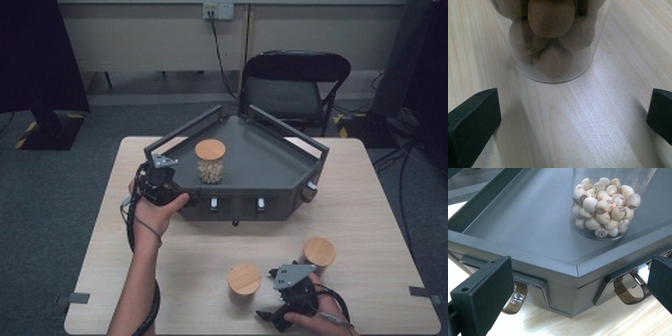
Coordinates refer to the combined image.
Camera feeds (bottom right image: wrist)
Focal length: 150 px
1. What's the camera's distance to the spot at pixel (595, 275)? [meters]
0.109m
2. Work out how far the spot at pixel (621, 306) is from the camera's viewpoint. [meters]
0.220m
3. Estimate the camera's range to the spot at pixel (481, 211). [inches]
7.1in
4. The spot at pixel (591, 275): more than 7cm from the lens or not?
yes
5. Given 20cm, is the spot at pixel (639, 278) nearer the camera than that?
yes
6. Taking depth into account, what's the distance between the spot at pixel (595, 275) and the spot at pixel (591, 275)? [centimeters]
0.6cm
